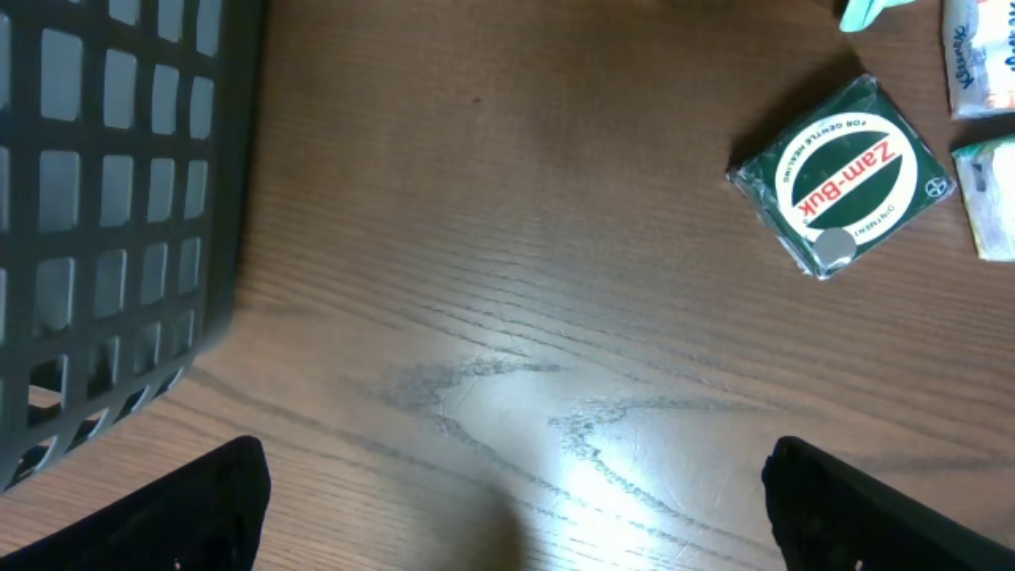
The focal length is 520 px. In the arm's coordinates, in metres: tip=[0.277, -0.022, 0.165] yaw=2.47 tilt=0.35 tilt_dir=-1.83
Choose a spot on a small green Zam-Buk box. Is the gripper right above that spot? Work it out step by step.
Small green Zam-Buk box: pixel (847, 176)
Spot straight below the gripper: (558, 304)
Offset right in the picture: about 0.122 m
Offset up in the picture: about 0.064 m
Picture right, in the arm's axes = (cos(yaw), sin(yaw)) = (cos(2.47), sin(2.47)) = (-0.783, 0.622)
Picture up, in the arm's axes = (-sin(yaw), cos(yaw)) = (-0.622, -0.783)
Move = offset right * picture right + offset up * picture up = 0.122 * (-0.783, 0.622) + 0.064 * (-0.622, -0.783) = (-0.135, 0.026) m
Target = tip + move = (0.277, -0.022) + (-0.135, 0.026) = (0.142, 0.004) m
Distance to move = sqrt((-0.135)^2 + 0.026^2) = 0.137 m
Lined up (within 0.02 m)? 0.137 >= 0.02, so no
